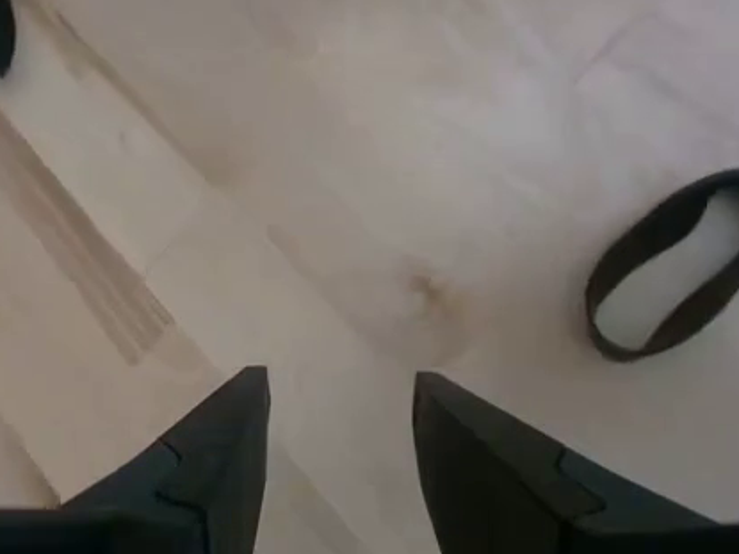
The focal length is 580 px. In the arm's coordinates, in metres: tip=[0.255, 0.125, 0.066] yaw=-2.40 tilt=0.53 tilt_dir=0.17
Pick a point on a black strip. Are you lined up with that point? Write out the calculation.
Black strip: at (670, 223)
Going straight down, the gripper lands at: (431, 337)
Error right in the image ~ 0.061 m
Error up in the image ~ 0.034 m
Image right, in the arm's axes = (cos(yaw), sin(yaw)) = (cos(-2.40), sin(-2.40)) = (-0.737, -0.675)
Image up, in the arm's axes = (-sin(yaw), cos(yaw)) = (0.675, -0.737)
Move = error right * image right + error up * image up = 0.061 * (-0.737, -0.675) + 0.034 * (0.675, -0.737) = (-0.022, -0.066) m
Goal = tip + move = (0.255, 0.125) + (-0.022, -0.066) = (0.233, 0.059) m
Distance to move = sqrt((-0.022)**2 + (-0.066)**2) = 0.070 m
Lined up (within 0.02 m)? 0.070 >= 0.02, so no
